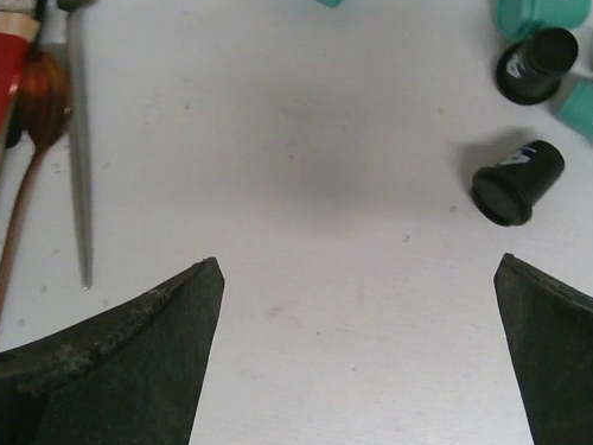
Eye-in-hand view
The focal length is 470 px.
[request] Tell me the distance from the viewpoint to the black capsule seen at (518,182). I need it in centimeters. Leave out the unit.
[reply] 22.5
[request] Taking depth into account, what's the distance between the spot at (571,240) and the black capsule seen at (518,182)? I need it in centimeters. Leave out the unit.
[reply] 5.8
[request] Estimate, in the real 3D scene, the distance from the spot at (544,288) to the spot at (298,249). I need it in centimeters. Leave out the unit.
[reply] 17.2
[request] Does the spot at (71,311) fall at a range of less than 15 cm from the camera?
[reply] nope
